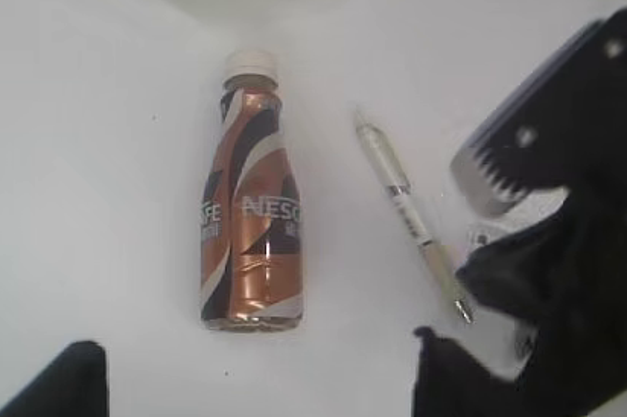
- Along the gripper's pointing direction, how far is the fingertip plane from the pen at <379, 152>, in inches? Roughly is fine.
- 14 in
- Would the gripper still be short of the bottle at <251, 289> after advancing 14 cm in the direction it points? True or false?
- True
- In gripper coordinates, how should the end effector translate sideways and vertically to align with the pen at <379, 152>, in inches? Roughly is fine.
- Right: 3 in / down: 3 in
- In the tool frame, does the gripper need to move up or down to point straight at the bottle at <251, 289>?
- Down
